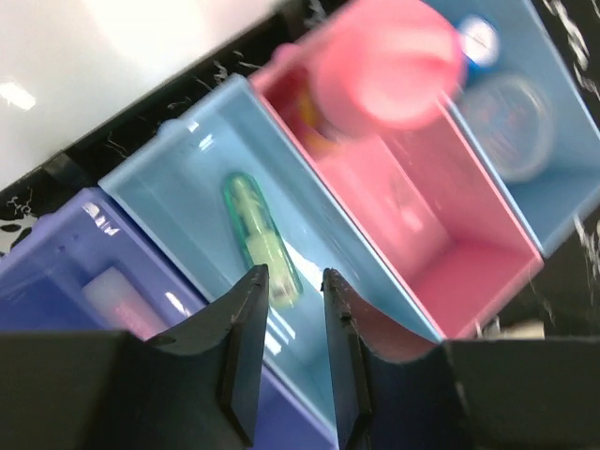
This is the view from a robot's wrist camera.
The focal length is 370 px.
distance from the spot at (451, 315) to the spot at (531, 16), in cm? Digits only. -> 17
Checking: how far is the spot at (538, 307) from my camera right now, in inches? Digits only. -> 12
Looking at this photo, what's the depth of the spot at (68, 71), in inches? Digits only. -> 7
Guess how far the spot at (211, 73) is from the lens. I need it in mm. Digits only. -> 223
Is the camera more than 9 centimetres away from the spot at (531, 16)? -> yes
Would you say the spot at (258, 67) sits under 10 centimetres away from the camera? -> no
